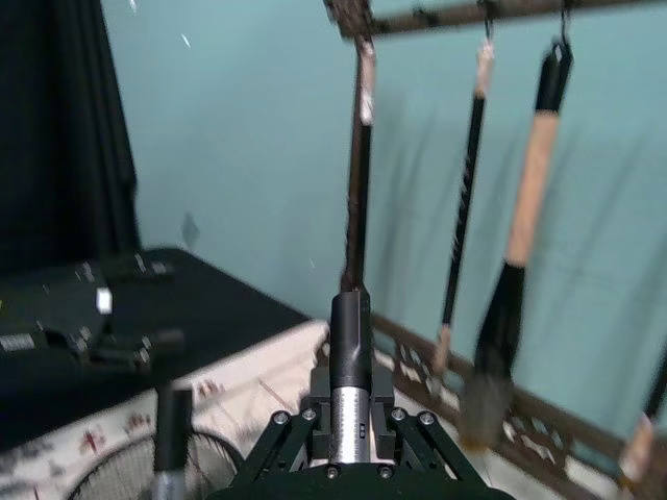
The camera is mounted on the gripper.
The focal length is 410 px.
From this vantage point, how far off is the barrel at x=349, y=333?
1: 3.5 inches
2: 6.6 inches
2: 6.6 inches
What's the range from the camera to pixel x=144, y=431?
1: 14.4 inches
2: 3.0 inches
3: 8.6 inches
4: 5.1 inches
1: 14.4 inches
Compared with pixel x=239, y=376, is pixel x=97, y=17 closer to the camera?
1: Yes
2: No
2: No
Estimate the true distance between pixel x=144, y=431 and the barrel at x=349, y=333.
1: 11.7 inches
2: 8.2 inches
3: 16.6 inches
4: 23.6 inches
1: 11.7 inches
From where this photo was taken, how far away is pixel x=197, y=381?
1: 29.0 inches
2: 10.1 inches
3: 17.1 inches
3: 17.1 inches
